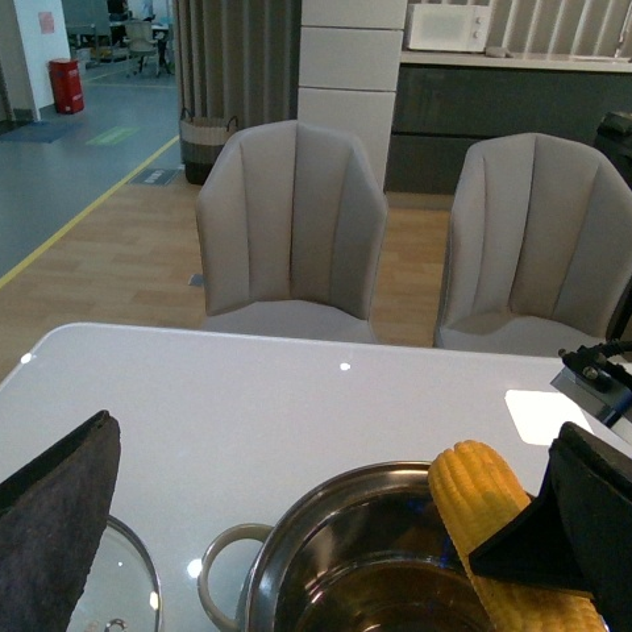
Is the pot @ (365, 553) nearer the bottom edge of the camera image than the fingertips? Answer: Yes.
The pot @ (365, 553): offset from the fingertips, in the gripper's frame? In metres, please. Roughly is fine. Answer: In the gripper's own frame, the offset from the fingertips to the pot @ (365, 553) is 0.05 metres right, 0.27 metres down and 0.17 metres forward.
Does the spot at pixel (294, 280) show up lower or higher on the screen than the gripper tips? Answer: The spot at pixel (294, 280) is higher in the camera image.
